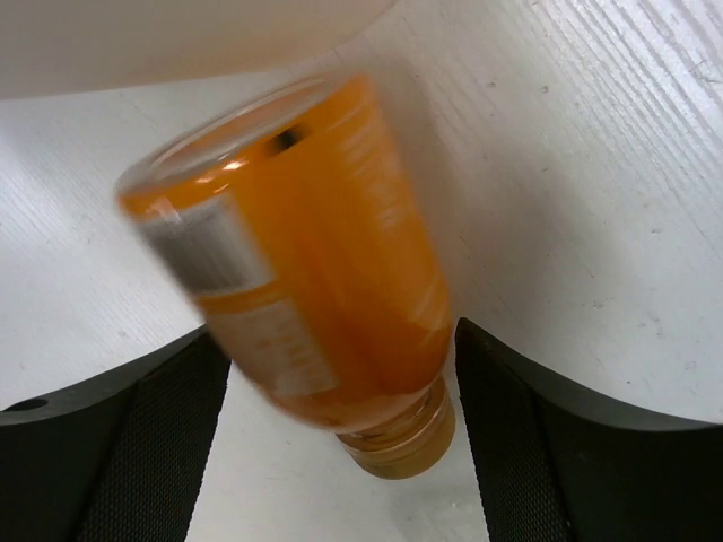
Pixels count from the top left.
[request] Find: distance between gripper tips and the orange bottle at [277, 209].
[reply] 3.0 inches.
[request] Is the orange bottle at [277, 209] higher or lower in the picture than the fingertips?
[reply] Higher.
